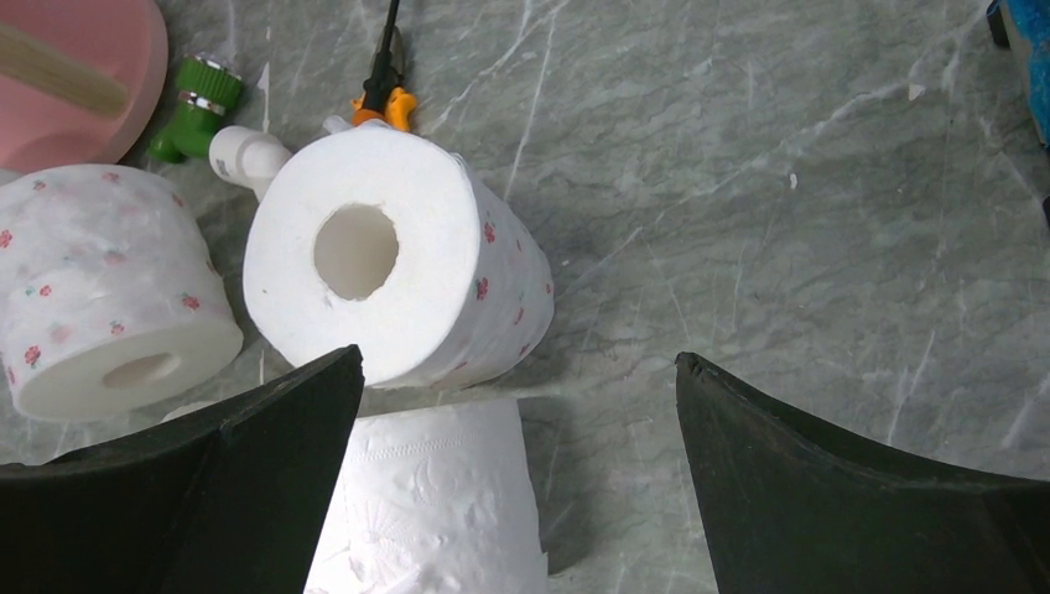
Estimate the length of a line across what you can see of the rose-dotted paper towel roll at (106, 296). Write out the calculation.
Physical span ≈ 14.8 cm
Edge pixels: (68, 166), (138, 405)
Apparent span = √((138 - 68)² + (405 - 166)²) = 249 px
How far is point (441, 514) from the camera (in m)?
0.21
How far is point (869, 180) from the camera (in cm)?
27.4
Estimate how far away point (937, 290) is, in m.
0.26
